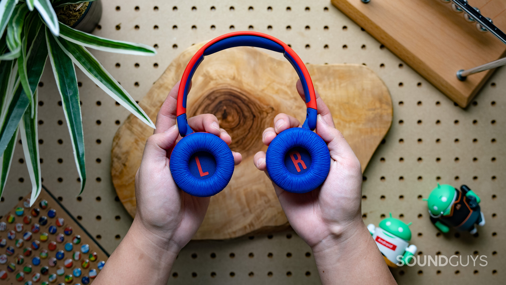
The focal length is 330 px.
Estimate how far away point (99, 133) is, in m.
0.452
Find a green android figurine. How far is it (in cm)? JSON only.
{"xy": [455, 208], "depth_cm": 43.2}
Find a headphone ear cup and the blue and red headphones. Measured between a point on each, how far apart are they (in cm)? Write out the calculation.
Headphone ear cup: at (298, 160), depth ≈ 33.8 cm
Blue and red headphones: at (283, 151), depth ≈ 32.7 cm
Offset in the image plane ≈ 1.8 cm
Depth offset = 33.8 - 32.7 = 1.1 cm
Straight-line distance = √(offset in the image plane² + depth offset²) = √(1.8² + 1.1²) = 2.1 cm
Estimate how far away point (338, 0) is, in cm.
44.8
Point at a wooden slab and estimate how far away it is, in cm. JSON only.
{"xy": [246, 119], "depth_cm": 42.0}
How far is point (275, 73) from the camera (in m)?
0.432
